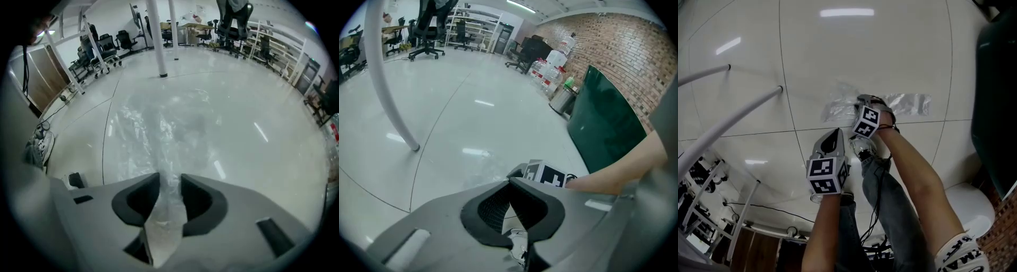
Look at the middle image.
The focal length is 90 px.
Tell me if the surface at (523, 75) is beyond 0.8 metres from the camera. yes
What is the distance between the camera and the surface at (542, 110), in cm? 82.1 centimetres
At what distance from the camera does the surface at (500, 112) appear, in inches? 20.3 inches
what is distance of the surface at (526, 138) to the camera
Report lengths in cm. 46.6 centimetres
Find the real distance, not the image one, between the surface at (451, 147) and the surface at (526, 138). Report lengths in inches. 14.2 inches
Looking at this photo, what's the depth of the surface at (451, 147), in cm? 27.5 centimetres
